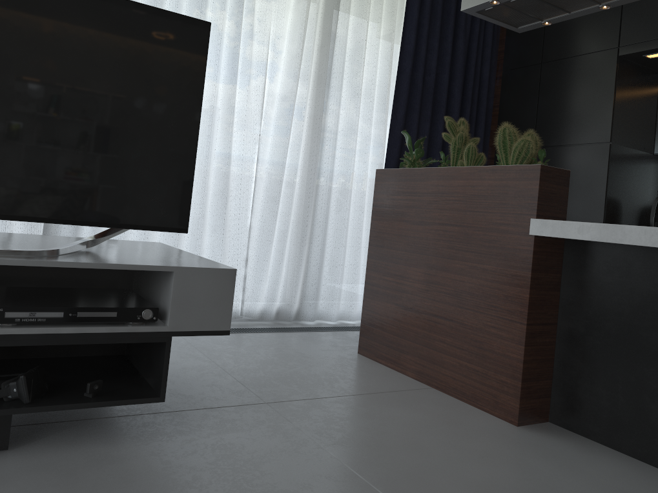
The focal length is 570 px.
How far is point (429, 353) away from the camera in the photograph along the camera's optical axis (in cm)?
256

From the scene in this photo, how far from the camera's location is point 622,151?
3.55 meters

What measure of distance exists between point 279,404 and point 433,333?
0.79 m

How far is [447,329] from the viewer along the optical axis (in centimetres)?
247

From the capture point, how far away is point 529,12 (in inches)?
108

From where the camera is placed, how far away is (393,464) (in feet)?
5.59

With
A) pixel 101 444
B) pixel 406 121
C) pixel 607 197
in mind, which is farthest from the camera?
pixel 406 121

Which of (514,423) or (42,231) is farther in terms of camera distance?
(42,231)

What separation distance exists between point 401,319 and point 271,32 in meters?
1.89

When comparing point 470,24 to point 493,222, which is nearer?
point 493,222

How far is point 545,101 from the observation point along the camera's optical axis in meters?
3.90

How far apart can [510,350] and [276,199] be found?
1744 mm

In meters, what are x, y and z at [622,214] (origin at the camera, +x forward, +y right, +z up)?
(3.60, 1.86, 0.20)

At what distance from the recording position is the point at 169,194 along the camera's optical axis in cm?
182

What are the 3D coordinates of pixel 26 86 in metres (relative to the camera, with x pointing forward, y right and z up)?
(1.58, -0.86, 0.45)

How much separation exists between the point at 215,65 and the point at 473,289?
1.92 metres

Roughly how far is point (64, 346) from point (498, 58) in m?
3.67

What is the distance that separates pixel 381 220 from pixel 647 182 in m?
2.02

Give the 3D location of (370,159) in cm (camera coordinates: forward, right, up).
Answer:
(386, 29, 59)

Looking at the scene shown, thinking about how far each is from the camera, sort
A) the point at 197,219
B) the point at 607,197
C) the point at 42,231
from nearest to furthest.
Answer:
the point at 42,231 < the point at 197,219 < the point at 607,197

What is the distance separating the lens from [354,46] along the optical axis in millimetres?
3680

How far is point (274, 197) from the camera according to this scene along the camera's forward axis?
3449 mm

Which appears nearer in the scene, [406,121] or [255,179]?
[255,179]
